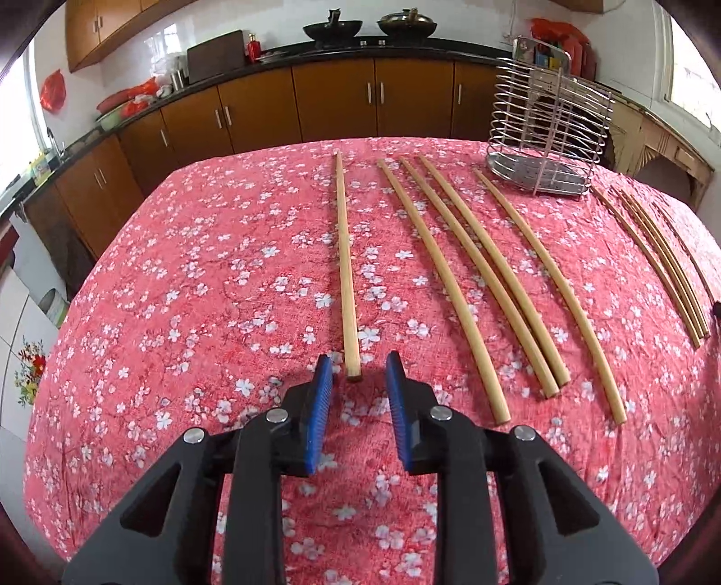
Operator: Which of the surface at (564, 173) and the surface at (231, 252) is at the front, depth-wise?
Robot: the surface at (231, 252)
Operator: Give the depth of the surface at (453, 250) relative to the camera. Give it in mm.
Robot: 173 mm
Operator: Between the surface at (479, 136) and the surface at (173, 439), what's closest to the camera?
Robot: the surface at (173, 439)
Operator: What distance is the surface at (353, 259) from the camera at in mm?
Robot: 171 mm
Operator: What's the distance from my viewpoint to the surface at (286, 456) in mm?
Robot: 63 mm
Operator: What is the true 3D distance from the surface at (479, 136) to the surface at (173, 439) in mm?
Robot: 1535 mm
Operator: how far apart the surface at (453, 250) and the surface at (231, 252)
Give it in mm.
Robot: 154 mm
